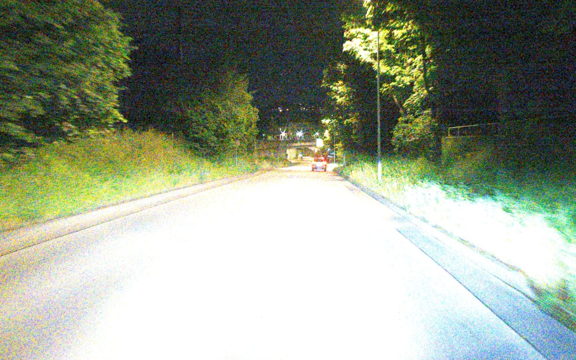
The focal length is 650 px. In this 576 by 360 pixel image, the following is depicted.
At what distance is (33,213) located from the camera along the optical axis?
1240 centimetres

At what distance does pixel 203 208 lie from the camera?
749 inches

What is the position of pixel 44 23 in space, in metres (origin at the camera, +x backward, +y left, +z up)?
(-14.08, 5.22, 3.21)

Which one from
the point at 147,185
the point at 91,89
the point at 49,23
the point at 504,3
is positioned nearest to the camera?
the point at 49,23

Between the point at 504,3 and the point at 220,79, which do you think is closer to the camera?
the point at 504,3

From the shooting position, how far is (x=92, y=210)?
52.0 ft

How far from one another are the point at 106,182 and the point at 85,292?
43.4ft

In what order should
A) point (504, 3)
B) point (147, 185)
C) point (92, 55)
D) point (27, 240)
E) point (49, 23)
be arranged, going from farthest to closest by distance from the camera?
point (147, 185) → point (504, 3) → point (92, 55) → point (49, 23) → point (27, 240)

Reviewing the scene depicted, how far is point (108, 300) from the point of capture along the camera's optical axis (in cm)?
702

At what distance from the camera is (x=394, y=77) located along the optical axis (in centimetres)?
3389

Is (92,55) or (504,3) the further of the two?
(504,3)

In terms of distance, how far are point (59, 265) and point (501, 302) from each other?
19.4 ft

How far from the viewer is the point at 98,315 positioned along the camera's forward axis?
6.37 meters

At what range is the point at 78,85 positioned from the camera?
57.2 ft

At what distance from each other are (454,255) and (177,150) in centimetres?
3041

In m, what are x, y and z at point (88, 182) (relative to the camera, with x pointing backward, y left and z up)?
(-18.31, 5.54, -0.06)

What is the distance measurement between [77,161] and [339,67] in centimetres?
3181

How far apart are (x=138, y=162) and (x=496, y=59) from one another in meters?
16.1

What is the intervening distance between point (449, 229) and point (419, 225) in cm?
236

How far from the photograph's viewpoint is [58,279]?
818cm

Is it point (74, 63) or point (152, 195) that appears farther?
point (152, 195)

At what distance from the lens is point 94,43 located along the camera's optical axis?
1535 centimetres

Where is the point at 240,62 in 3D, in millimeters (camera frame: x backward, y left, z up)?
(-48731, 3534, 8447)
